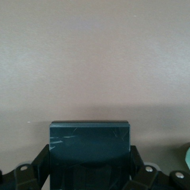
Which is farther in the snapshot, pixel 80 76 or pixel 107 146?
pixel 80 76

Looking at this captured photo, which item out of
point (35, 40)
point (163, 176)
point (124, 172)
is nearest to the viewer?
point (163, 176)

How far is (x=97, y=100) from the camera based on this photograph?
0.564 feet

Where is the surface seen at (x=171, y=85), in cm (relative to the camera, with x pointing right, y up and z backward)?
(9.0, 1.1, -17.6)

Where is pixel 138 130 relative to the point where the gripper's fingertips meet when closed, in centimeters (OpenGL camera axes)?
(5.3, 1.9, -1.2)

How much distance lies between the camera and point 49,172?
0.141 metres

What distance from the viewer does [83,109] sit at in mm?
171

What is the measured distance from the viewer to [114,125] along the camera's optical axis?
0.140 metres

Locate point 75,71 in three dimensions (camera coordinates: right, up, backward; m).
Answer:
(-0.021, 0.025, -0.169)

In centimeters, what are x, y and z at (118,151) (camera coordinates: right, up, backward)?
(2.2, -5.2, -13.9)

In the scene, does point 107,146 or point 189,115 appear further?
point 189,115

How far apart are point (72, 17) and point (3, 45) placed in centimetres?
7.9

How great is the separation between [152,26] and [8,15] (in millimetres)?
157

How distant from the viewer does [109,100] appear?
0.566 feet

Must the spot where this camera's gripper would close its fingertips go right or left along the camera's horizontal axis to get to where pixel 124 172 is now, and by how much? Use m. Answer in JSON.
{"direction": "right", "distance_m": 0.030}

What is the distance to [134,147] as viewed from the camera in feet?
0.465

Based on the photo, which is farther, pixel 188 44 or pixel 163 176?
pixel 188 44

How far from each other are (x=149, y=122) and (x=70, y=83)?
10.1 cm

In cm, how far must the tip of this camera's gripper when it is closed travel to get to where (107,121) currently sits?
3.6

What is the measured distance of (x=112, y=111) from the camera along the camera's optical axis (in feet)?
0.569

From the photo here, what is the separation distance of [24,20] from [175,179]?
0.196 meters

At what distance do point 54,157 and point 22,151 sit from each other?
1.99 inches

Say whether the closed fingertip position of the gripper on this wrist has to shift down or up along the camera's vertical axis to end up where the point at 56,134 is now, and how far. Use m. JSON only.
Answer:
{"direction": "up", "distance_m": 0.024}

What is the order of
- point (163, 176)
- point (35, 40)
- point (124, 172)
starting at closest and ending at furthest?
point (163, 176) < point (124, 172) < point (35, 40)

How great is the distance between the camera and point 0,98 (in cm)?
16.6

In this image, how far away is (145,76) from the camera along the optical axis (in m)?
0.174

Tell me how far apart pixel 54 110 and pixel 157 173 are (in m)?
0.116
